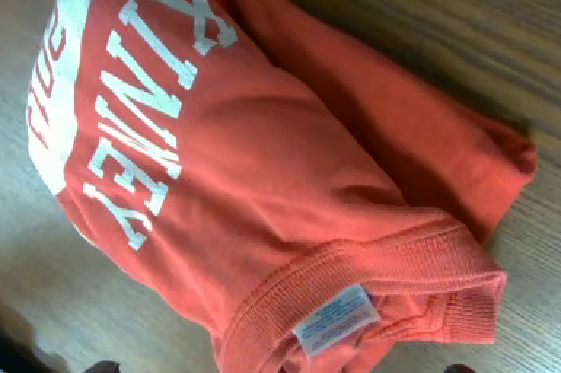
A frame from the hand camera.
<question>To get to the garment at (263, 166), does the small white label need to travel up or down in the frame?</question>
<answer>Up.</answer>
<question>Is the small white label less than 3.7cm wide from edge to edge? True or false?</question>
<answer>True.</answer>
